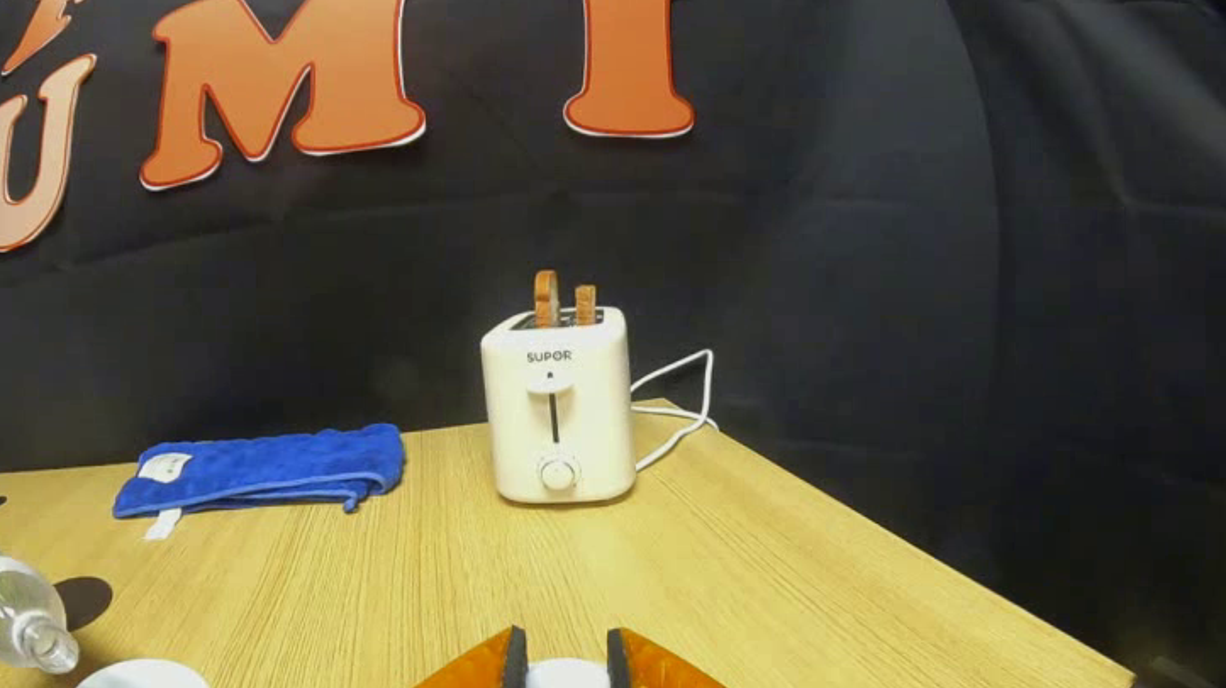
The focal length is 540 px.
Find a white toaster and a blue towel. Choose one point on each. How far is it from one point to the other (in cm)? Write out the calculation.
White toaster: pixel (558, 368), depth: about 42.5 cm
Blue towel: pixel (331, 465), depth: about 52.4 cm
Difference in the image plane: about 25.6 cm
Depth difference = 52.4 - 42.5 = 9.9 cm
Straight-line distance = sqrt(difference in the image plane^2 + depth difference^2) = sqrt(25.6^2 + 9.9^2) = 27.4 cm
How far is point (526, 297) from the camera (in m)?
0.640
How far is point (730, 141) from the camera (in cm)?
59.6
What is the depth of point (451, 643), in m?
0.278
